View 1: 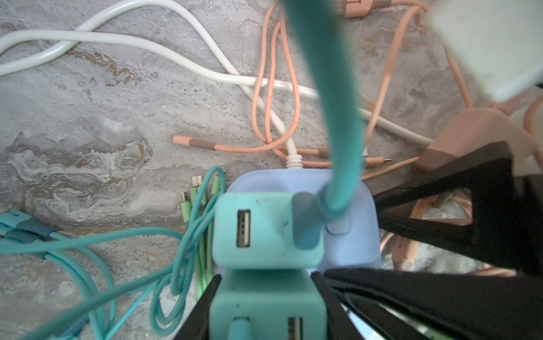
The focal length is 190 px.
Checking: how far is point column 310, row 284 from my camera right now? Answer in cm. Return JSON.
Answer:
{"estimate_cm": 7.2}
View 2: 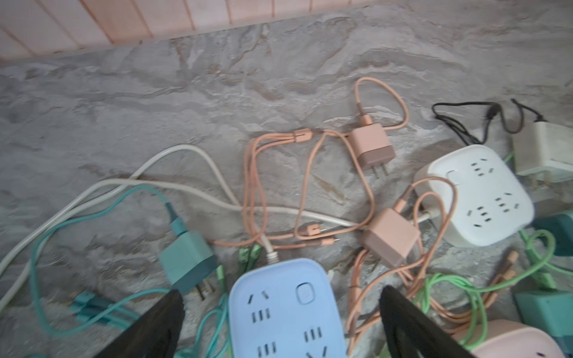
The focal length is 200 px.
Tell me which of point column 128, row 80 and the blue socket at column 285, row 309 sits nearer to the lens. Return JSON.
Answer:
{"estimate": "blue socket at column 285, row 309"}
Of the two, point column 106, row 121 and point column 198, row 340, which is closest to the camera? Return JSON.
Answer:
{"estimate": "point column 198, row 340"}
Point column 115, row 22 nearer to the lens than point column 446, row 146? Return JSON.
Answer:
{"estimate": false}
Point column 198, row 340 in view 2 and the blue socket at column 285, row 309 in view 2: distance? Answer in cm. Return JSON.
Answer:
{"estimate_cm": 9.6}
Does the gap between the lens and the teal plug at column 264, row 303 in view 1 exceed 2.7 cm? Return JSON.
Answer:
{"estimate": true}
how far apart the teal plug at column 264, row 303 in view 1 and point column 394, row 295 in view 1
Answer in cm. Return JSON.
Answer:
{"estimate_cm": 5.1}
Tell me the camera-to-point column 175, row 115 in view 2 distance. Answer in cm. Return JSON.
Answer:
{"estimate_cm": 27.8}
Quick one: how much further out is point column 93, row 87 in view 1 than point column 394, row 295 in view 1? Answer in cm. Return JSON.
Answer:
{"estimate_cm": 7.8}
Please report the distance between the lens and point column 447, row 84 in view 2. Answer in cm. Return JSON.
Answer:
{"estimate_cm": 30.3}
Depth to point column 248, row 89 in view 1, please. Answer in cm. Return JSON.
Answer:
{"estimate_cm": 15.4}
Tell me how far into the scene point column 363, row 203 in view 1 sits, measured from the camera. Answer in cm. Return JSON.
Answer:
{"estimate_cm": 12.0}
